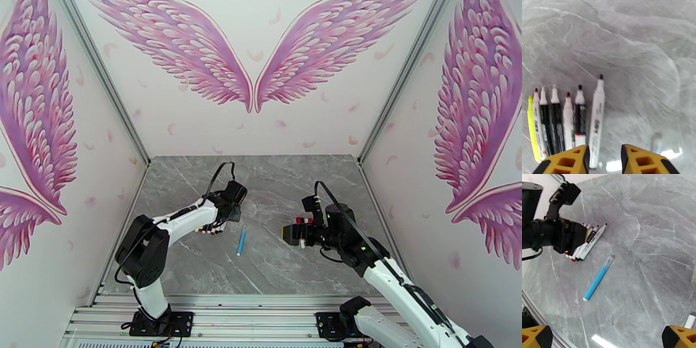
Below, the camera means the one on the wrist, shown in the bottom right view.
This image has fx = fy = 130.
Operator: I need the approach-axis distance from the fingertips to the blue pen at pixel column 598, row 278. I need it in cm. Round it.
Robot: 23 cm.
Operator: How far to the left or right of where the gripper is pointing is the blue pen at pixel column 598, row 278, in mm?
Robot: Left 22 mm.
